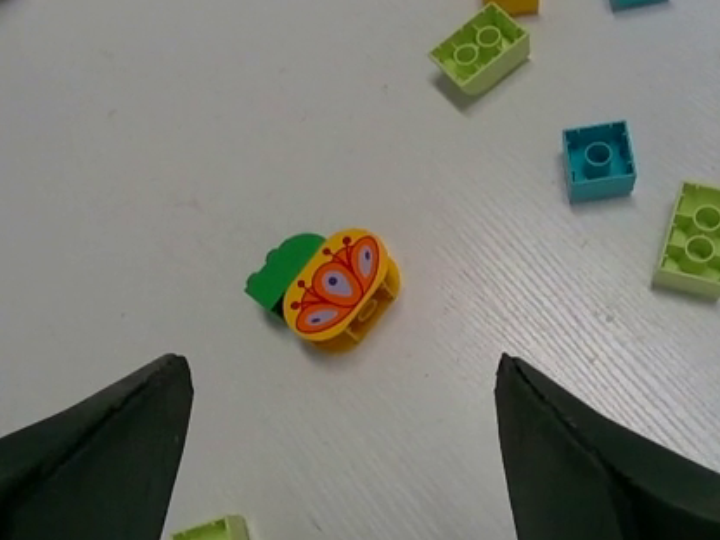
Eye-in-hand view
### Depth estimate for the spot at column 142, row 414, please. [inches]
4.7 inches

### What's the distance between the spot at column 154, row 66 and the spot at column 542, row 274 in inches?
11.6 inches

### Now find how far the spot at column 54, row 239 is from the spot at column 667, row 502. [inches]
17.1 inches

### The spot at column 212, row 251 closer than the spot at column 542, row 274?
no

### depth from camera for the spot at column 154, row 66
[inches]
18.2 inches

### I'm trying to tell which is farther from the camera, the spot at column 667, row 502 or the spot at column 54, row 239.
the spot at column 54, row 239

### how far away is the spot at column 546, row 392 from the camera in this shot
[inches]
4.8 inches

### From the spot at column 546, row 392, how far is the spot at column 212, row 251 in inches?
12.2 inches

